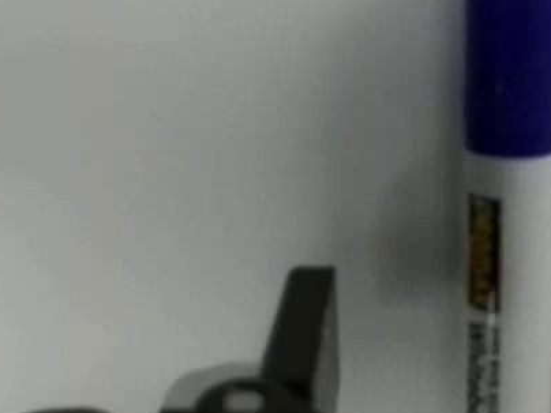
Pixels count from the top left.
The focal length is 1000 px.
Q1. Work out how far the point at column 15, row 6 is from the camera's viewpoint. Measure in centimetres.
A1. 17.0 cm.

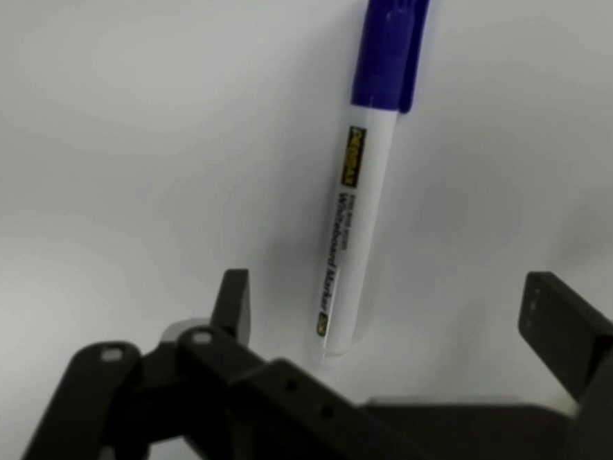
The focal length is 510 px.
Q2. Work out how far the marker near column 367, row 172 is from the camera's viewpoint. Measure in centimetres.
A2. 16.7 cm.

